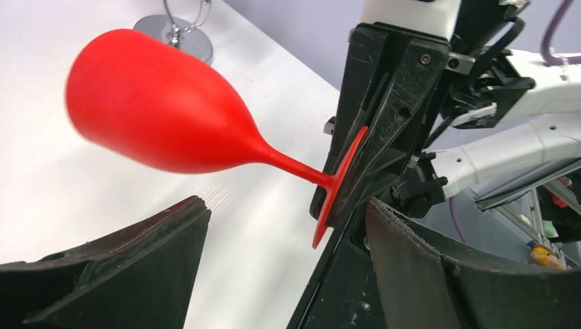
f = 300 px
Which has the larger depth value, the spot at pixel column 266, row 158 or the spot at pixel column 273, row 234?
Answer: the spot at pixel column 273, row 234
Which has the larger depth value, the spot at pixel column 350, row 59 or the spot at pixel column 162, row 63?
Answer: the spot at pixel column 350, row 59
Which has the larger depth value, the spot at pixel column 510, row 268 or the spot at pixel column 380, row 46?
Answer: the spot at pixel column 380, row 46
